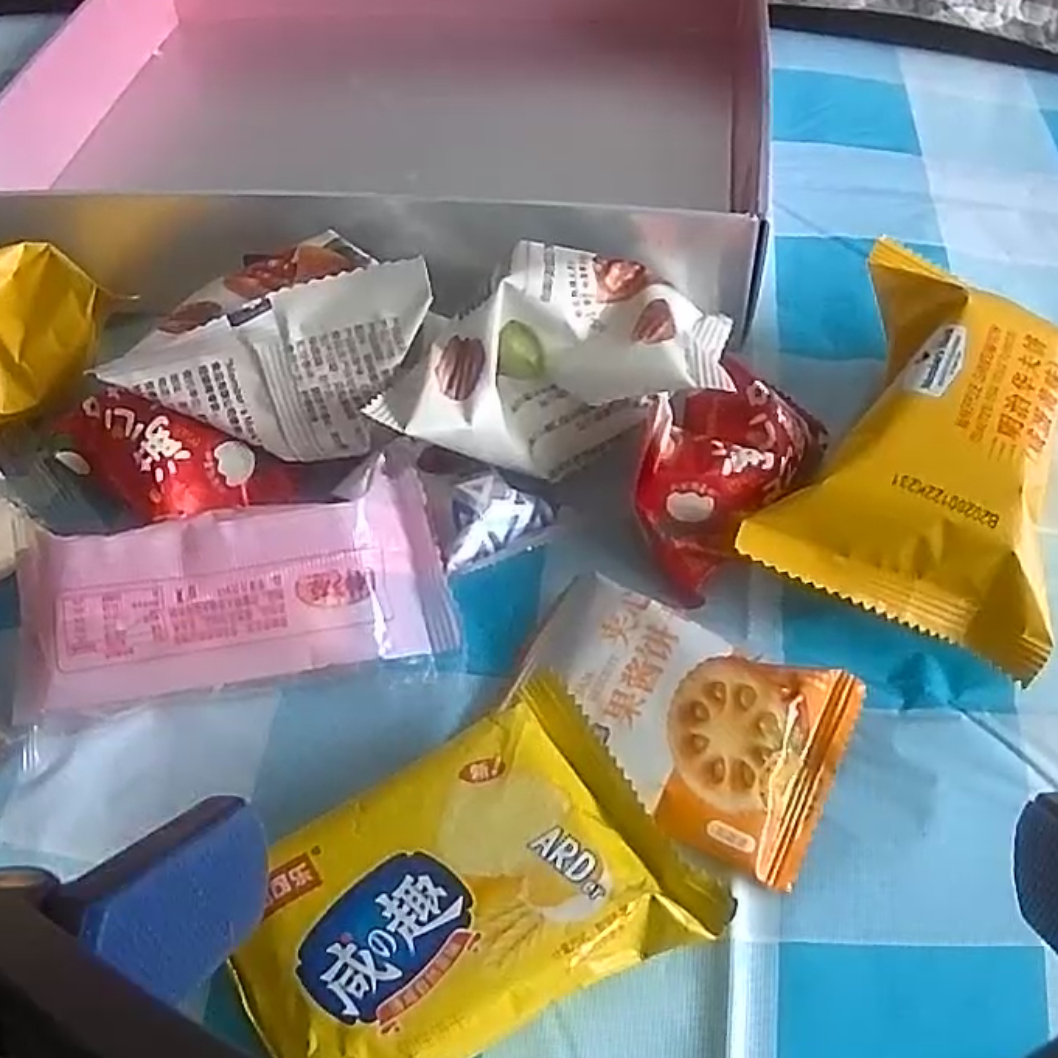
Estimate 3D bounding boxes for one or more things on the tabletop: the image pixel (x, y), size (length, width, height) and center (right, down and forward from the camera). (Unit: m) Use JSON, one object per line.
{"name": "pink snack package", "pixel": [218, 598], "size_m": [0.096, 0.034, 0.036], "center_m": [-0.065, 0.020, 0.243]}

